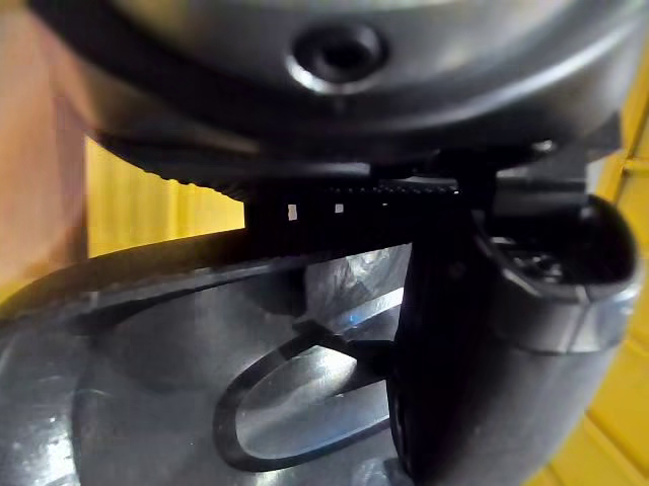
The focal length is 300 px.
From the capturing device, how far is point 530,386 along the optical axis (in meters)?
0.055

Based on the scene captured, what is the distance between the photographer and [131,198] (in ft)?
0.465

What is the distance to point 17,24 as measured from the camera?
100 millimetres

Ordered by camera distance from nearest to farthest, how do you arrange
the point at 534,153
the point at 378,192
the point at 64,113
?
the point at 534,153, the point at 378,192, the point at 64,113

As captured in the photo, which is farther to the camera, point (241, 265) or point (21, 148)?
point (21, 148)

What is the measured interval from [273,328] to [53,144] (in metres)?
0.118

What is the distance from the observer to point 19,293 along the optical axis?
0.215 feet

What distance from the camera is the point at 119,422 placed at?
0.089 m

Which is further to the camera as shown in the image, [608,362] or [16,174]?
[16,174]

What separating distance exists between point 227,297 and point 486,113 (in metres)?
0.080

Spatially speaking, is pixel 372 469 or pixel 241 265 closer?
pixel 241 265

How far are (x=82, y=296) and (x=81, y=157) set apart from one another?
9.5 centimetres

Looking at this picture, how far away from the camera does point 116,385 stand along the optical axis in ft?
0.276

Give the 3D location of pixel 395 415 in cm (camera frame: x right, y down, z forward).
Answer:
(1.8, 4.8, 9.2)

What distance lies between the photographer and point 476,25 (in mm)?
37

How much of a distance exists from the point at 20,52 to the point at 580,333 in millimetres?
187

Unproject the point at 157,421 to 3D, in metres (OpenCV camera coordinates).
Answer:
(-0.057, 0.052, 0.096)

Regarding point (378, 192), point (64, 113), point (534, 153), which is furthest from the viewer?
point (64, 113)

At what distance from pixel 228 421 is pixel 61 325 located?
0.211 feet

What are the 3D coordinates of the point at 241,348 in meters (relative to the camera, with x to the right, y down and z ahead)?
(-0.032, 0.030, 0.100)

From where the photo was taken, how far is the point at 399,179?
68mm

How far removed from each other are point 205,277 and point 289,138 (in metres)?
0.039

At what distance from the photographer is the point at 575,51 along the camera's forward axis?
3.8cm
